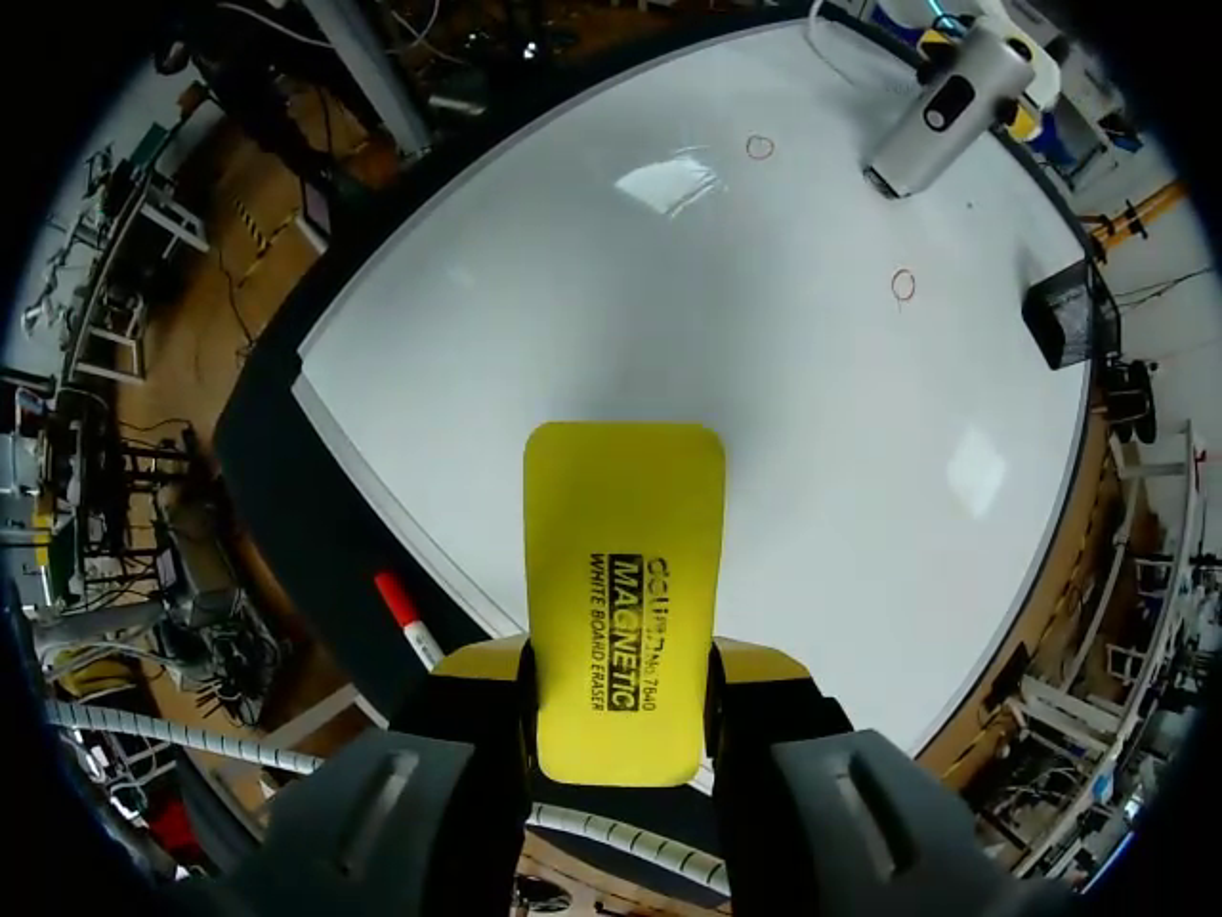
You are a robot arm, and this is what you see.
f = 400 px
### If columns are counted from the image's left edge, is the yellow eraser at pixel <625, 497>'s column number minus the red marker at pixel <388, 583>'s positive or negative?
Positive.

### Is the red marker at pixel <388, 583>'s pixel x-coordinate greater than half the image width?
No.

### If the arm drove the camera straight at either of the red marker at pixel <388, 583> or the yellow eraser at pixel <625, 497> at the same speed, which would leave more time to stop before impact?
The red marker.

